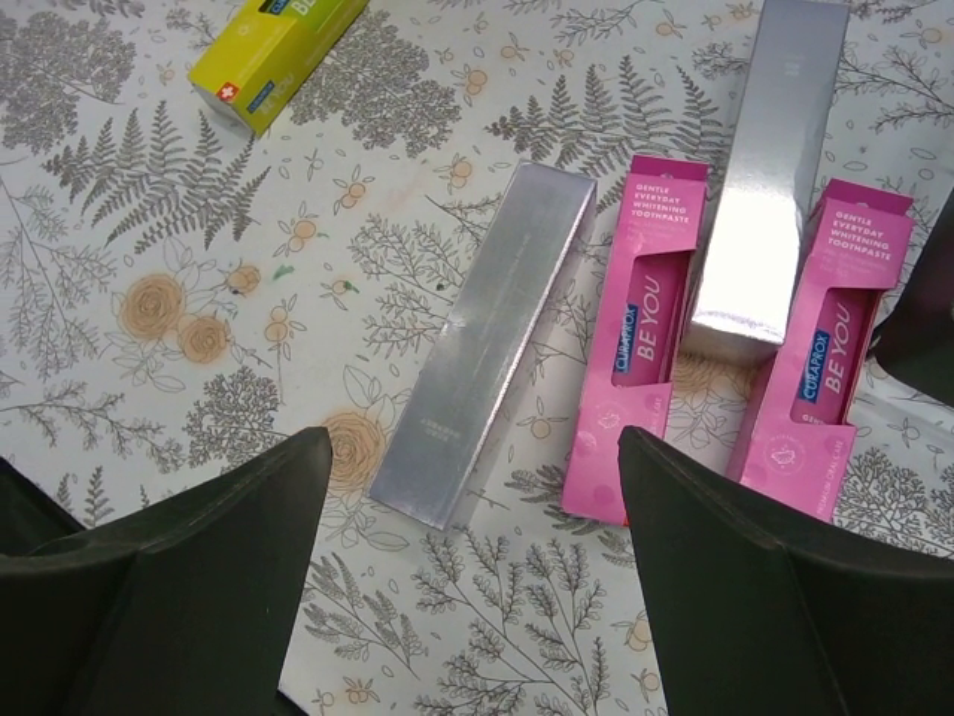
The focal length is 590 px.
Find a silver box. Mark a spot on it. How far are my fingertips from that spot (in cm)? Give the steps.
Where the fingertips would meet: at (472, 440), depth ≈ 14.9 cm
Silver box: at (750, 267), depth ≈ 24.4 cm
Ahead = object depth − fingertip depth = 24.4 − 14.9 = 9.5 cm
Right of the fingertips ≈ 11.6 cm
Down from the fingertips ≈ -6.0 cm
Straight-line distance = √(ahead² + right² + down²) = √(9.5² + 11.6² + (-6.0)²) = 16.1 cm
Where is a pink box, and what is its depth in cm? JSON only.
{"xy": [628, 388], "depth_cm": 24.8}
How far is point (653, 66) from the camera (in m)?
0.32
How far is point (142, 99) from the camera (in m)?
0.37
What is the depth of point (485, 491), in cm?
27.8
